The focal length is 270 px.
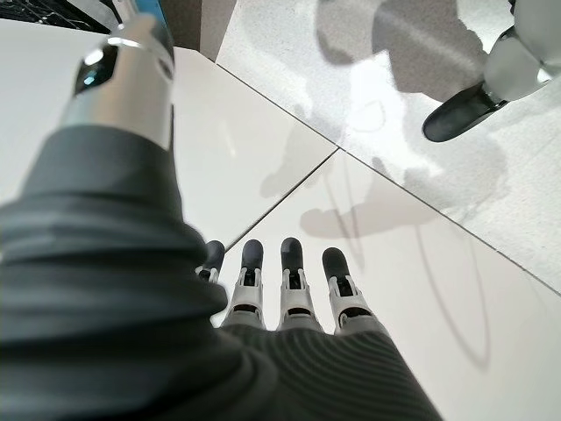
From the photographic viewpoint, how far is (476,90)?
0.484 m

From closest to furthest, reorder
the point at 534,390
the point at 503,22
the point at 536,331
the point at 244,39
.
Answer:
the point at 534,390
the point at 536,331
the point at 503,22
the point at 244,39

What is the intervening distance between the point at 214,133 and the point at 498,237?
1.958 feet

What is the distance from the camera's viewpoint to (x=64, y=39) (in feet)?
1.185

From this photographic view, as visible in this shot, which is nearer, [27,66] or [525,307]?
[27,66]

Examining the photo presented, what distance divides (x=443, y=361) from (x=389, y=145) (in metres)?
0.446

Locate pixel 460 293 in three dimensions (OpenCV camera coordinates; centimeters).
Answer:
(22.8, 11.3, 32.4)

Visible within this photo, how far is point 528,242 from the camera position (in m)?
0.549

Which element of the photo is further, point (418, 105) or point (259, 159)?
point (418, 105)

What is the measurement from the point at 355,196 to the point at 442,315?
17.8cm

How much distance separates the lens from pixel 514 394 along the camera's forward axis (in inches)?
9.19

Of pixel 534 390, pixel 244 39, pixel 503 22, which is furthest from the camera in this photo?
pixel 244 39

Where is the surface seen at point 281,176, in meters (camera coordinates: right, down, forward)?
(0.025, -0.023, 0.347)

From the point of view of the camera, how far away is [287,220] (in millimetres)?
277

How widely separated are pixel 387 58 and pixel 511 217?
0.390 metres

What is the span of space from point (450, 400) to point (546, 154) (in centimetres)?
52.5

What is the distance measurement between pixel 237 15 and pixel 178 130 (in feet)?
1.437

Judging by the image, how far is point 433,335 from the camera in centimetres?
24.6

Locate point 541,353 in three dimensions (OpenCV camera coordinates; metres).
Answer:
(0.302, 0.172, 0.303)

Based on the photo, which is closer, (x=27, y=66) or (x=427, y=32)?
(x=27, y=66)

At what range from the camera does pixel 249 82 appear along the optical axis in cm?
64.5

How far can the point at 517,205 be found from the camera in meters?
0.539

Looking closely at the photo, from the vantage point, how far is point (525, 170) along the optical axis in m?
0.519
